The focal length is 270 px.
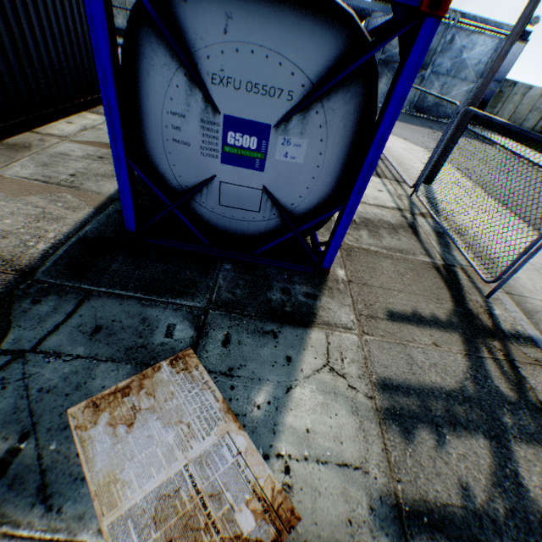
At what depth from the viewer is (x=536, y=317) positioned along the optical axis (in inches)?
170

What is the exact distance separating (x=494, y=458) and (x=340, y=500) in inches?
63.7

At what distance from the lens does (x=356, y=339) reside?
10.8ft

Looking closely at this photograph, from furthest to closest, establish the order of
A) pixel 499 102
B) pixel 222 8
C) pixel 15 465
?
1. pixel 499 102
2. pixel 222 8
3. pixel 15 465

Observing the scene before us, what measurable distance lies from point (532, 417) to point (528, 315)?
206 cm

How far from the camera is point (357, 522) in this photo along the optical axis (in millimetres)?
1998

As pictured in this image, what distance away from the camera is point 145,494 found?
6.18ft

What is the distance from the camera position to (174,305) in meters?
3.14

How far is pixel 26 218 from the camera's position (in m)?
3.74

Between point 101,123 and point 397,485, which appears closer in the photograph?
point 397,485

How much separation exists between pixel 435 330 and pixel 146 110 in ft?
14.5

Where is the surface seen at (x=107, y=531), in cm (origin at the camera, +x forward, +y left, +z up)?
(172, 104, -166)

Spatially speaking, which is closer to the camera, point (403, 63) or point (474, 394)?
point (403, 63)

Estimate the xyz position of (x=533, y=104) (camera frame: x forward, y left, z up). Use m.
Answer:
(22.08, -21.42, 13.56)

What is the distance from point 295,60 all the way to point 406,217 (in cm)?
476

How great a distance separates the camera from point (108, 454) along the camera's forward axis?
201 cm

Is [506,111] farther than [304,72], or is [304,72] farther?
[506,111]

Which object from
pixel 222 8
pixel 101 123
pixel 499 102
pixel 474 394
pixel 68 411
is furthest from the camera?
pixel 499 102

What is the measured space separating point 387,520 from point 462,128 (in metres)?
8.88

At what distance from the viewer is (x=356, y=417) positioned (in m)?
2.57

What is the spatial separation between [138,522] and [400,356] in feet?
9.40

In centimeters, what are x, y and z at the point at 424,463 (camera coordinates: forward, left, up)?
(238, -135, -170)

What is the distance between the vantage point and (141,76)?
2732 mm
